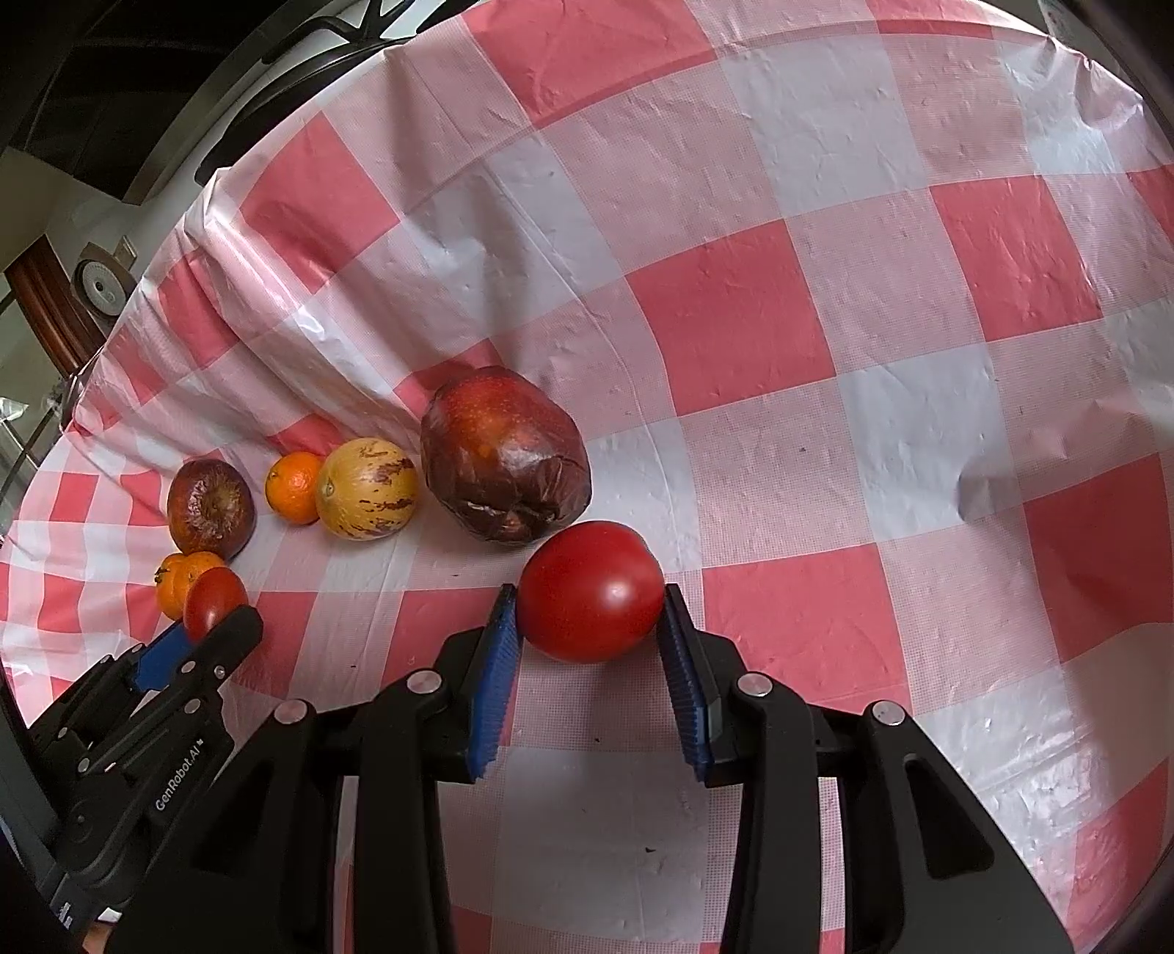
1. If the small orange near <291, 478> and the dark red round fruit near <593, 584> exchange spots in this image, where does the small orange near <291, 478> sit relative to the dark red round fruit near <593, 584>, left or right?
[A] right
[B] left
[A]
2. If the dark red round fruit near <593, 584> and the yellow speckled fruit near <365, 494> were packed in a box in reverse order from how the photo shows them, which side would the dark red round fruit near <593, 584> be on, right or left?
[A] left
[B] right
[A]
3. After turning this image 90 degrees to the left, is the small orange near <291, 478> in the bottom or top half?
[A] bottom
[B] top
[A]
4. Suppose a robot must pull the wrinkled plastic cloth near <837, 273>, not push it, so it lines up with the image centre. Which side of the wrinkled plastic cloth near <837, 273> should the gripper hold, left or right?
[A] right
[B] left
[B]
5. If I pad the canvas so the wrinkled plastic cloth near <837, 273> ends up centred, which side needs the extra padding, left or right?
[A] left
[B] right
[B]
